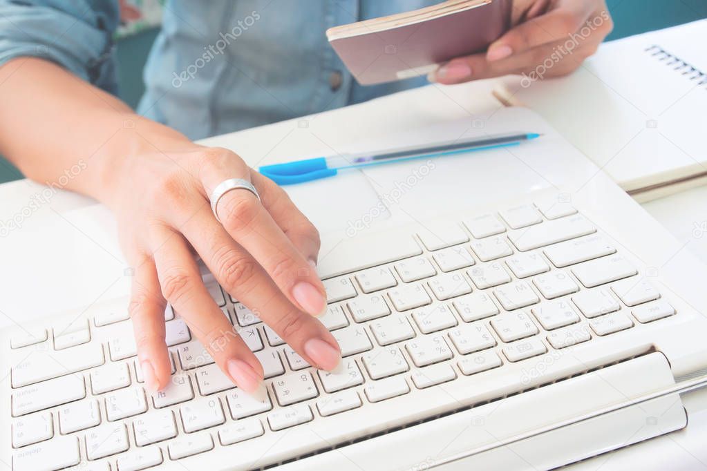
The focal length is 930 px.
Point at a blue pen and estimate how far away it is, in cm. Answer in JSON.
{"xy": [381, 158], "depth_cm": 48.1}
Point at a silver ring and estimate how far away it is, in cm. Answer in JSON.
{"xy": [227, 188], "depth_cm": 41.0}
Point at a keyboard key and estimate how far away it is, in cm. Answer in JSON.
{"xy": [56, 364], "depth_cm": 38.7}
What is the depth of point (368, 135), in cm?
50.7
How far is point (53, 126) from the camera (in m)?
0.51
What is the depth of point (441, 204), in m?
0.45
